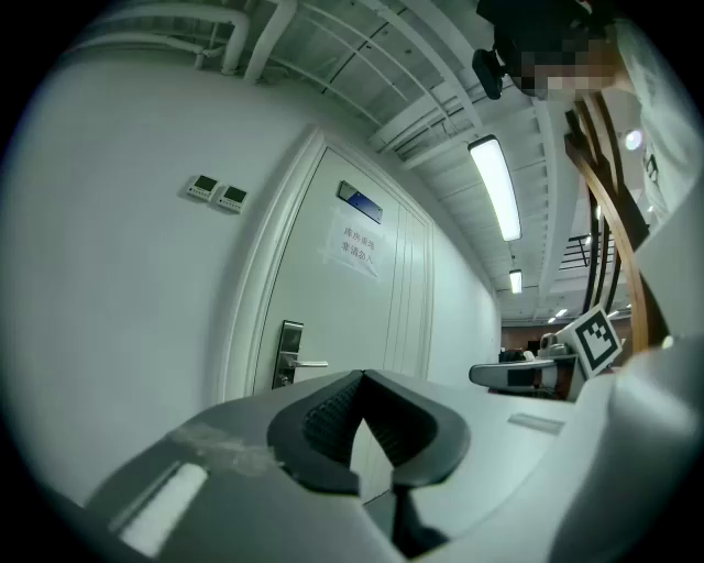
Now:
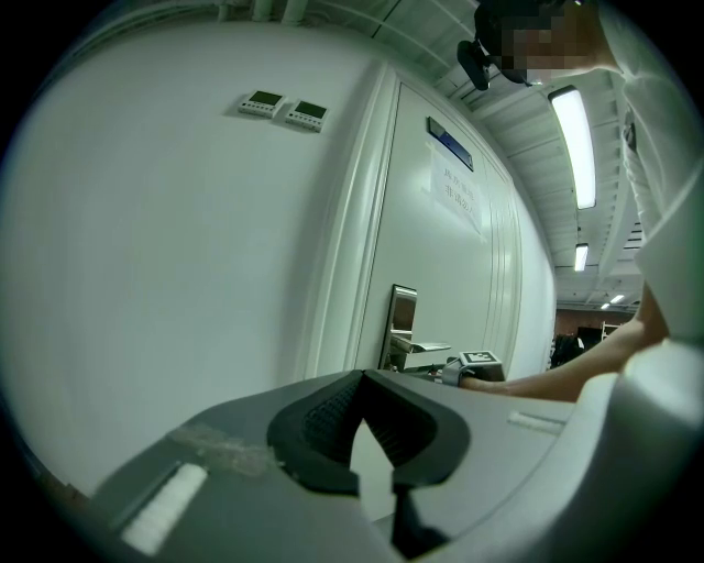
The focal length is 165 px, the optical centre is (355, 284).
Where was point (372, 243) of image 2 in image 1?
[268, 292]
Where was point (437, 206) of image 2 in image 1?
[330, 259]
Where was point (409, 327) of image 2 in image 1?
[296, 349]
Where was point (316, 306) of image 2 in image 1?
[227, 332]
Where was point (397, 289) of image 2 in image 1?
[286, 324]
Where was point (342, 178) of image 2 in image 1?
[249, 250]
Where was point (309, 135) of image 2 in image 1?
[232, 216]
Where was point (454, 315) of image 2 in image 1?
[345, 341]
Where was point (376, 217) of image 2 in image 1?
[273, 274]
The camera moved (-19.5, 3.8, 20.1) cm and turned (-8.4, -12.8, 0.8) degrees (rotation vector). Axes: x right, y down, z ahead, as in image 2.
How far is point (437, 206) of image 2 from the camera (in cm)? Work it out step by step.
In image 1: (330, 259)
Lens distortion: too large to triangulate
Depth by eye: about 43.0 cm
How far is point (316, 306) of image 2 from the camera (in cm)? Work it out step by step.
In image 1: (227, 332)
Lens distortion: too large to triangulate
Depth by eye: about 27.3 cm
